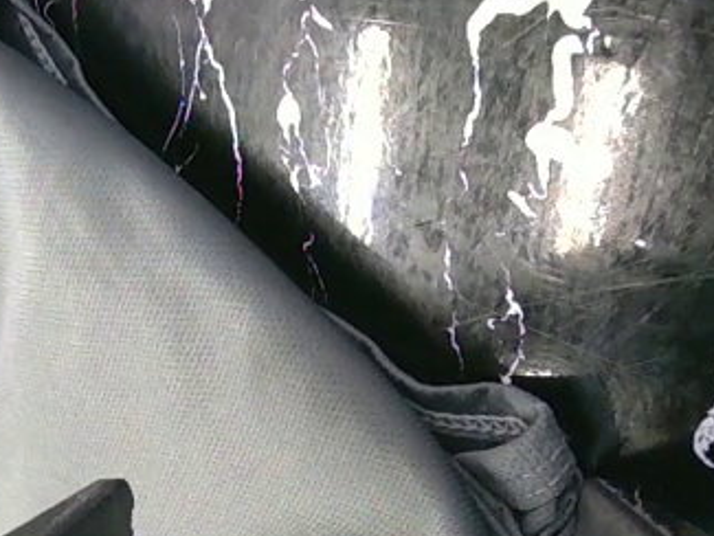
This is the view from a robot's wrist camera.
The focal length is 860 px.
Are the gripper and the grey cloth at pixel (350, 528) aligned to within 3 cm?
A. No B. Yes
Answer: B
